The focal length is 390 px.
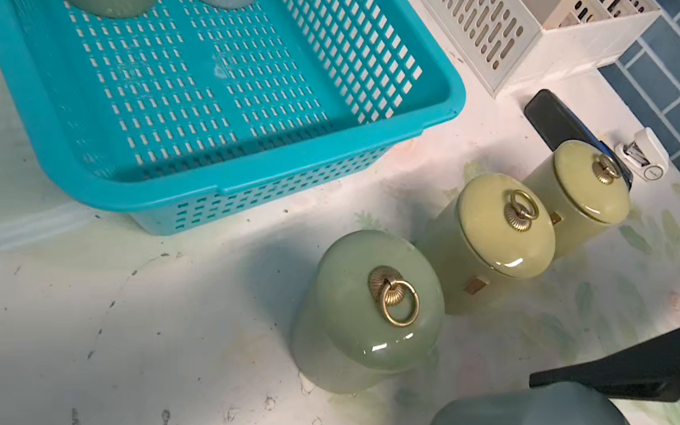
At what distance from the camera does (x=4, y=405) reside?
0.731 feet

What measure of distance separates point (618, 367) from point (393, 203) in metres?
0.225

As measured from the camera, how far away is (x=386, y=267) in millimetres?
217

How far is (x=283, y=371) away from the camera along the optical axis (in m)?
0.267

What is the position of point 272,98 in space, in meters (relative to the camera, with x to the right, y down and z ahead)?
(-0.060, -0.097, 0.381)

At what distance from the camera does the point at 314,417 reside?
0.259 m

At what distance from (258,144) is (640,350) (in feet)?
0.985

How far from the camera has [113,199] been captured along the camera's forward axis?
0.184m

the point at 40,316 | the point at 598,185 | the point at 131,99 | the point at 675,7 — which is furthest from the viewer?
the point at 675,7

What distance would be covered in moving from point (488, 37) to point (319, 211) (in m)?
0.307

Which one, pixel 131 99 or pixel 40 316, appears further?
pixel 131 99

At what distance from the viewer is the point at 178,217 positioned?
26.1cm

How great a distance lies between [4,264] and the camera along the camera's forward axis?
25.8cm

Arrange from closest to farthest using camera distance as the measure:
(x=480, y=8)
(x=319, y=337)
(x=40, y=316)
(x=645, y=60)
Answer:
1. (x=319, y=337)
2. (x=40, y=316)
3. (x=480, y=8)
4. (x=645, y=60)

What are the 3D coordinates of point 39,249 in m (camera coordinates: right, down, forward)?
(-0.187, 0.023, 0.267)

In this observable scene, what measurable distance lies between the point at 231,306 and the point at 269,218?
72mm

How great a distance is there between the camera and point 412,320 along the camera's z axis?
0.205 m

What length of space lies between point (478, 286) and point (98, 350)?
0.250 meters

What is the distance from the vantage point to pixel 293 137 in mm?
366

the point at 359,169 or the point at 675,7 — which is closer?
the point at 359,169

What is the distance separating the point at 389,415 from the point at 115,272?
0.677ft

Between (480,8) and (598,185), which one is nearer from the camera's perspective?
(598,185)

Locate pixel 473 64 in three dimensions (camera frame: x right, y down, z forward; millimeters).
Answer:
(171, -173, 497)
